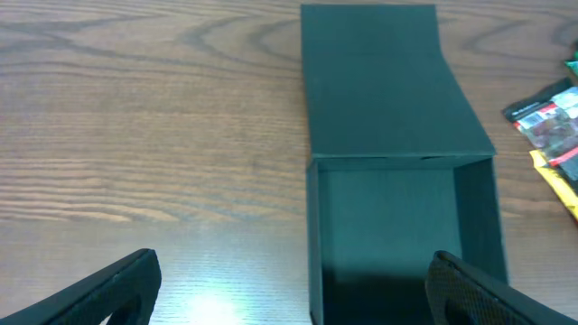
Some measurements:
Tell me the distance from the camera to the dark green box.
~38.7 centimeters

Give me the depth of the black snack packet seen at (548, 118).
~38.9 centimeters

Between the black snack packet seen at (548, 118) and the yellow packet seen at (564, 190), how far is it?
~9.7 centimeters

